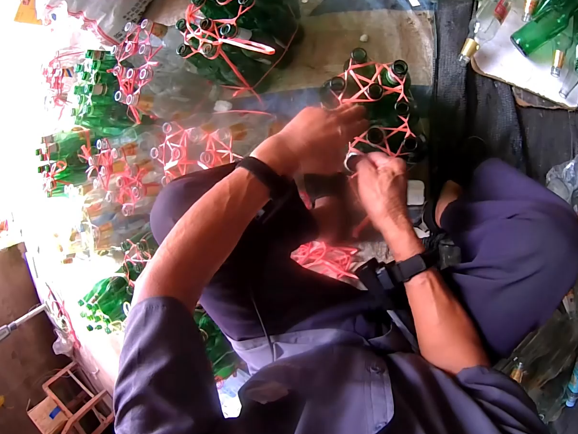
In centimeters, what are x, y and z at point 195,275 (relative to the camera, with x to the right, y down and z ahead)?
(-9.8, 6.0, 29.4)

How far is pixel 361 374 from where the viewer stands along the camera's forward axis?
0.283 m

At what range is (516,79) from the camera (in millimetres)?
505

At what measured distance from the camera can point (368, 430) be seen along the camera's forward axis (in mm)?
196

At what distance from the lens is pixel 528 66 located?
48.0cm

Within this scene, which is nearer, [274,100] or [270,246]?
[270,246]

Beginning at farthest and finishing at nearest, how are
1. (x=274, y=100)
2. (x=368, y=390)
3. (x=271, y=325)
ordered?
(x=274, y=100) → (x=271, y=325) → (x=368, y=390)

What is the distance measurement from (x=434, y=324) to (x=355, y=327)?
0.409ft

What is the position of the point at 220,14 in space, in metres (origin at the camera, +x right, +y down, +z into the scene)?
(-0.180, -0.467, 0.562)

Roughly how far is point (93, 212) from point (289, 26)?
74.5cm

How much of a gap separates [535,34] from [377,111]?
47.0 centimetres

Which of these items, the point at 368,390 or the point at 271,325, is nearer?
the point at 368,390

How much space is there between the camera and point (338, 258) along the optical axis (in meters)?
0.774

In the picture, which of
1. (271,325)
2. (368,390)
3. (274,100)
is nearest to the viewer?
(368,390)

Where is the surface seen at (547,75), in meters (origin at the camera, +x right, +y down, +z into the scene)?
(0.615, -0.355, 0.450)

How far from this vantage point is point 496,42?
48.9 cm

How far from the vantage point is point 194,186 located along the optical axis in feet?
1.204

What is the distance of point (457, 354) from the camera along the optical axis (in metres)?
0.283

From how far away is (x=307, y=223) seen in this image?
593mm

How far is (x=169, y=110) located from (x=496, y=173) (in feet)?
2.512

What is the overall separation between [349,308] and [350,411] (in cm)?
19.2

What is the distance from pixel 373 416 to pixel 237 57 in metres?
0.672

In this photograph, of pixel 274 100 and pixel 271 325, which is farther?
pixel 274 100
